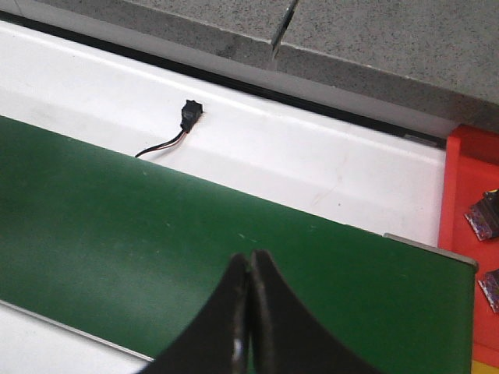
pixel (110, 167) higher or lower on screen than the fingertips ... Higher.
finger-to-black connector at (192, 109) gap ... 36.3 cm.
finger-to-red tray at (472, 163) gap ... 41.1 cm.
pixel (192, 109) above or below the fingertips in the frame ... Above.
